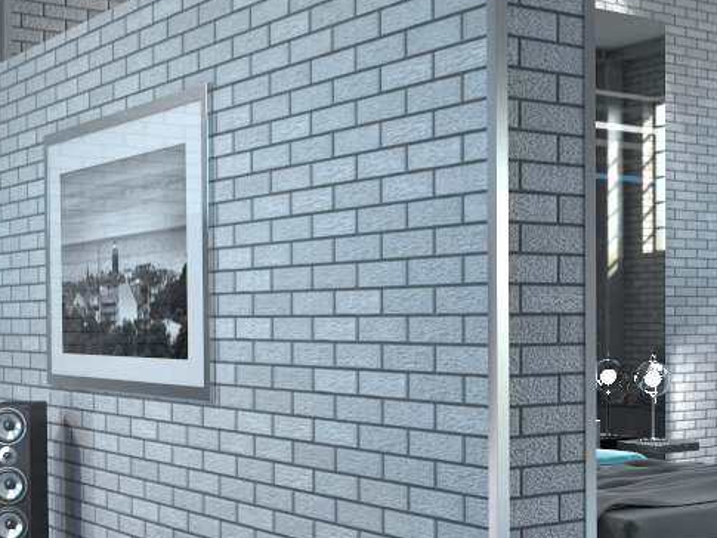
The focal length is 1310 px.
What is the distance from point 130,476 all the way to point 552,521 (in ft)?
7.04

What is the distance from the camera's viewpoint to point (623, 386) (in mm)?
9110

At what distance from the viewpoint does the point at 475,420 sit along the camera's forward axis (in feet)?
10.1

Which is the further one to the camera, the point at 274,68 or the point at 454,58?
the point at 274,68

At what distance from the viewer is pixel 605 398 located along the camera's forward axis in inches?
355

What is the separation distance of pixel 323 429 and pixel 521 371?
0.81 metres

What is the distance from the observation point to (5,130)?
598cm

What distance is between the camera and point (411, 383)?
3303mm

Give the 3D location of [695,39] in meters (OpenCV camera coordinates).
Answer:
(2.54, -1.73, 9.82)

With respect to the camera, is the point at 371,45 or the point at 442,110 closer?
the point at 442,110

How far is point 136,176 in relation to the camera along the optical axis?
473cm

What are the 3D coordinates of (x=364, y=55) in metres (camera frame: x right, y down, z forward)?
(0.02, -0.56, 3.51)

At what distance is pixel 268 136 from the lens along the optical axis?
395 centimetres

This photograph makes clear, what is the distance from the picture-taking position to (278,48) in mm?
3904

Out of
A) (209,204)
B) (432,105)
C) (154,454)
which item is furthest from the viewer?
(154,454)

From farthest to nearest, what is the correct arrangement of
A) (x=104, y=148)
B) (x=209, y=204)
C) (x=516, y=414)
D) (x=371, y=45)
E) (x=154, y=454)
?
(x=104, y=148) → (x=154, y=454) → (x=209, y=204) → (x=371, y=45) → (x=516, y=414)

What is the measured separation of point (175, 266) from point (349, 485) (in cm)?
123

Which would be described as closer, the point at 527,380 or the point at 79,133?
the point at 527,380

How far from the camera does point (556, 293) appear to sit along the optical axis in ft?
10.2

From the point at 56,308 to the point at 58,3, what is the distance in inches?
95.1

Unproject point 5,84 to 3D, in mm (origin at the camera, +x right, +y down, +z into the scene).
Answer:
(-1536, -798, 5982)

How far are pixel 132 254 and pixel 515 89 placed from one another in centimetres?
209

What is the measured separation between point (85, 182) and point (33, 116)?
0.69m
